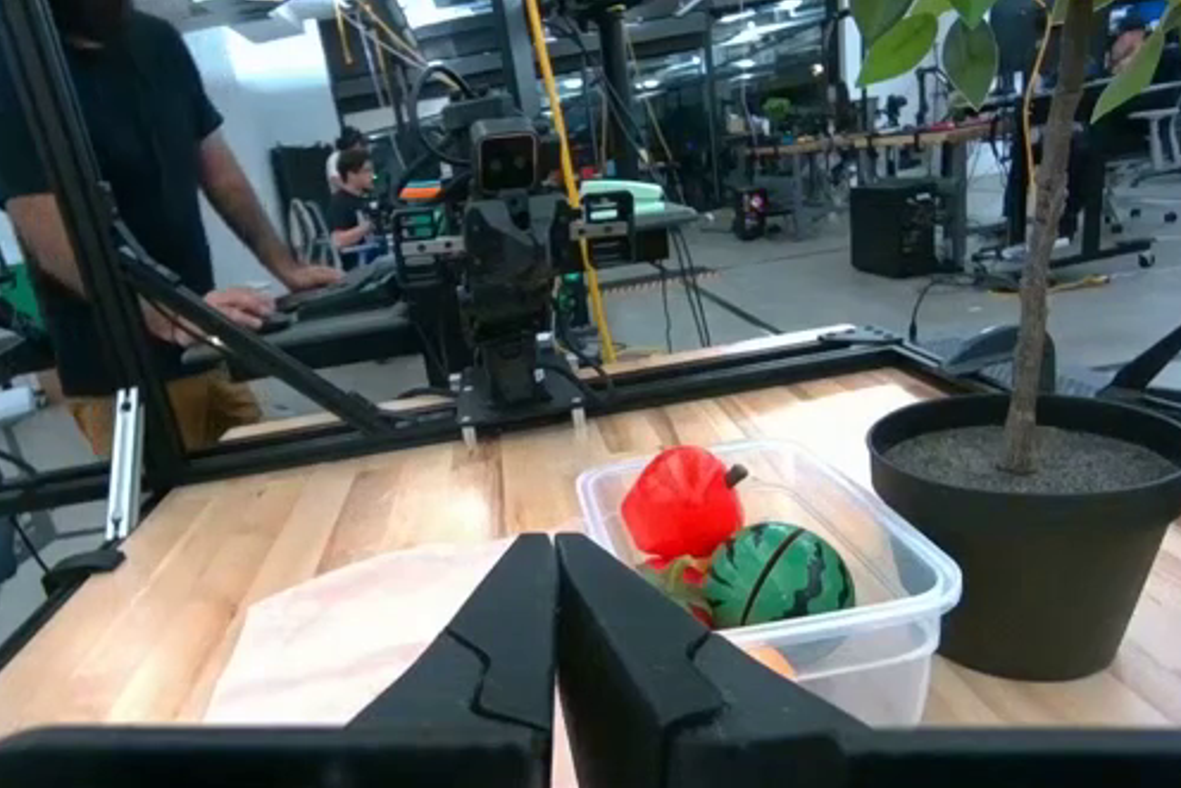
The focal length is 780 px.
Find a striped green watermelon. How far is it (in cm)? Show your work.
Position in the image: (775, 579)
Edge pixels: (706, 582), (840, 560)
Size in pixels = √((840 - 706)² + (582 - 560)²) = 136 px
Real size ≈ 5.7 cm
Distance = focal length · real size / size in pixels = 780 · 5.7 / 136 = 32.7 cm
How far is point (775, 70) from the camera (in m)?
4.77
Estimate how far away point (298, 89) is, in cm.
465.7
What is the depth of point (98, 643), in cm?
51.1
